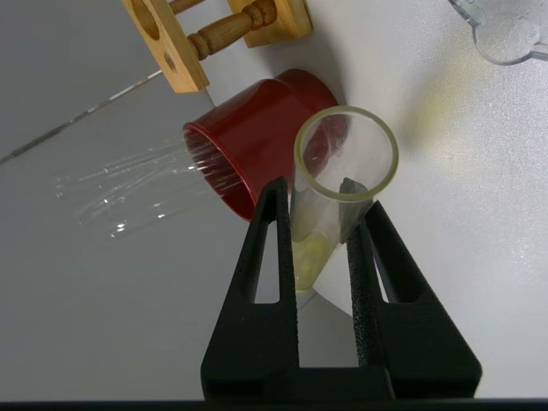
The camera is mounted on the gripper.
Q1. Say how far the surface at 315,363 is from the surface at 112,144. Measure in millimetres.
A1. 514 millimetres

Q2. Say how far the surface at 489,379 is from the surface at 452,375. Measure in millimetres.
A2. 334 millimetres

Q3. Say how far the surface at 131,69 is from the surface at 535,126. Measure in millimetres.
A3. 355 millimetres

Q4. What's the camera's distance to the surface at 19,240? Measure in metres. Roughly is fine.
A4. 0.36 metres

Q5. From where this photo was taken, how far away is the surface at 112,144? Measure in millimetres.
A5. 385 millimetres

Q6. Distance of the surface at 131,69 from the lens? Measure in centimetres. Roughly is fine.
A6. 37 centimetres

